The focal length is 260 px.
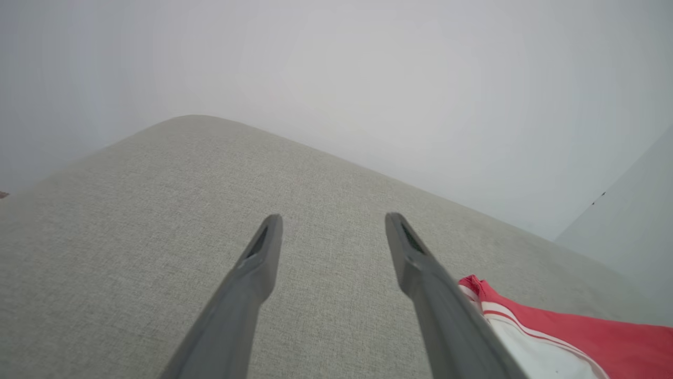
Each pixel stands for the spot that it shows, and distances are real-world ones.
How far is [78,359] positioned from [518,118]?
79.1cm

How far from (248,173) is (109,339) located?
0.223m

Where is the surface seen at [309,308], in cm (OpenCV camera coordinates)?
(-2.3, 11.0, 22.0)

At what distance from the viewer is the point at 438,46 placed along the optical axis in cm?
53.7

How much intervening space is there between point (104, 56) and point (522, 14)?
94.3cm

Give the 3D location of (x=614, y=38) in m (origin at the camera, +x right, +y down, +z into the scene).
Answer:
(0.577, -0.294, 0.496)

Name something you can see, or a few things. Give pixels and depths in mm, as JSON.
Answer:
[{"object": "garment", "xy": [589, 337], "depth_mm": 271}]

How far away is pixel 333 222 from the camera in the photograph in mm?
316

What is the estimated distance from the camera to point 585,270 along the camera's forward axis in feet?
1.467

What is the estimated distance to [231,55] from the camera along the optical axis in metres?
0.584

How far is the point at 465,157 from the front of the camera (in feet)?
2.176

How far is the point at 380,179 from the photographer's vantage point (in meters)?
0.465

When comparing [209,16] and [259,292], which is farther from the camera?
[209,16]

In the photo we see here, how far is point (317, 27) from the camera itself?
540 millimetres

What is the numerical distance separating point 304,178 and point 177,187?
0.531ft

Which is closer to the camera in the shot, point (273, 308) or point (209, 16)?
point (273, 308)

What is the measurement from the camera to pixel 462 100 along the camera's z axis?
0.593 m

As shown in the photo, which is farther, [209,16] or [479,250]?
[209,16]
